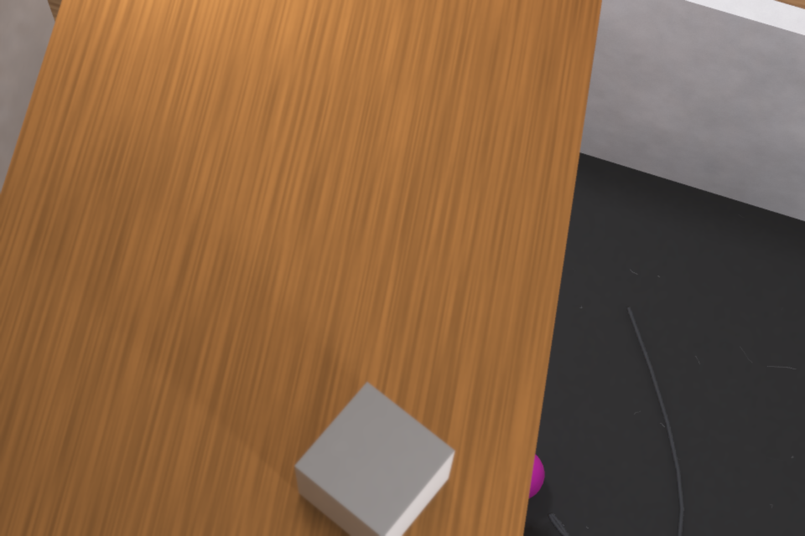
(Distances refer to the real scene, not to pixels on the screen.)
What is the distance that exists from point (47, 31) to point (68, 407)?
0.96m

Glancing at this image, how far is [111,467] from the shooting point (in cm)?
43.6

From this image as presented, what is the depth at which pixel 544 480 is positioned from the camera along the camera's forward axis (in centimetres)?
109.7

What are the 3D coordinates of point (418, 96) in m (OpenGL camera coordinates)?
(0.006, 0.058, -0.488)

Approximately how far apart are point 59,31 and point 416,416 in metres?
0.18

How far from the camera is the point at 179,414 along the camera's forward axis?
0.44m

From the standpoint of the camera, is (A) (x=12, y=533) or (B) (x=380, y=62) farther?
(B) (x=380, y=62)

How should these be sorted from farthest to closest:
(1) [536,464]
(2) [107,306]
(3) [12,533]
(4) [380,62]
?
(1) [536,464] → (4) [380,62] → (2) [107,306] → (3) [12,533]

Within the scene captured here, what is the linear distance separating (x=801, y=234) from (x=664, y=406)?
0.19m

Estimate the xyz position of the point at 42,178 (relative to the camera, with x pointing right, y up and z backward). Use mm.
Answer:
(-118, 29, -472)

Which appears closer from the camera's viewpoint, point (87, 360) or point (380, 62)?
point (87, 360)

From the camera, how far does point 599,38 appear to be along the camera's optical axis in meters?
1.04

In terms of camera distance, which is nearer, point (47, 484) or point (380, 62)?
point (47, 484)

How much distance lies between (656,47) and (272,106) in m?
0.60

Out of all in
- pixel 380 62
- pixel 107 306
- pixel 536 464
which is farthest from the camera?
pixel 536 464

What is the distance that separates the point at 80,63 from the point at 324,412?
0.15 m

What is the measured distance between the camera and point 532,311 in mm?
459

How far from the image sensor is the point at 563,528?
108.0 centimetres

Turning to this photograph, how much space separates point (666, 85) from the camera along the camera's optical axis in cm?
107.3

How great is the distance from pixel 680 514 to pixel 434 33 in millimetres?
677

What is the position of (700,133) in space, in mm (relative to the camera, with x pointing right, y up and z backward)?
(232, 105, -1118)

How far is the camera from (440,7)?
50.2 cm

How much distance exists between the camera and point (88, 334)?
452 millimetres
